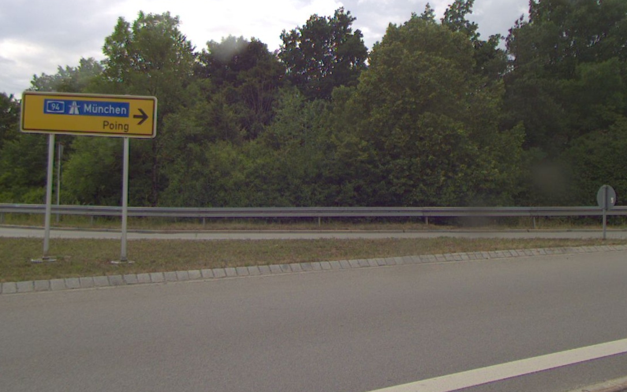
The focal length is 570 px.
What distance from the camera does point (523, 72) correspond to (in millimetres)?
33551

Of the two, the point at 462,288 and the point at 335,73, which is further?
the point at 335,73

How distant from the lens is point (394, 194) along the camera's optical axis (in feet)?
71.6

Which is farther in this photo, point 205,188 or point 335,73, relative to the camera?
point 335,73

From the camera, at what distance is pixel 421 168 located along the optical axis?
22.0 m

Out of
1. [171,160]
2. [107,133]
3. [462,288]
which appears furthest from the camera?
[171,160]

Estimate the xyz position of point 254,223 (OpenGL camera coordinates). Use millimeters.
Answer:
(-2044, -889, -19600)

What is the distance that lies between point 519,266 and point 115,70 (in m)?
19.9

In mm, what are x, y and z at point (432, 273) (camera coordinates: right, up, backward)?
(1828, -1153, -8965)

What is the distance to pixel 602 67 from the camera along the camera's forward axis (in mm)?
30680

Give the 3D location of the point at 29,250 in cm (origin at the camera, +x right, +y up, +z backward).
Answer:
(-543, -100, -1064)

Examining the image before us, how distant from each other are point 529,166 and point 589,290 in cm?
2243

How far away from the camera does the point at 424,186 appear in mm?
21721

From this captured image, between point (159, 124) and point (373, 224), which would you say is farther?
point (373, 224)

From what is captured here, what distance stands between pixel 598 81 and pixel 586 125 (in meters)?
2.31

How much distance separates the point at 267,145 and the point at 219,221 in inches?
254

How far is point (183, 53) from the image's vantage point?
2544 cm

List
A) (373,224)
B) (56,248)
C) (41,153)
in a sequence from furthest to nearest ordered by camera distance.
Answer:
(41,153) > (373,224) > (56,248)

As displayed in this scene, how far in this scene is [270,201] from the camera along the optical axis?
21249mm

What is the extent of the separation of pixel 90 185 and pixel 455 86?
1647 centimetres

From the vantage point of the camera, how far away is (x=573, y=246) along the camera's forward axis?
1224 centimetres

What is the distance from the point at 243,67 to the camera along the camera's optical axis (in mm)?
46323

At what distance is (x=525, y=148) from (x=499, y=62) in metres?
4.82
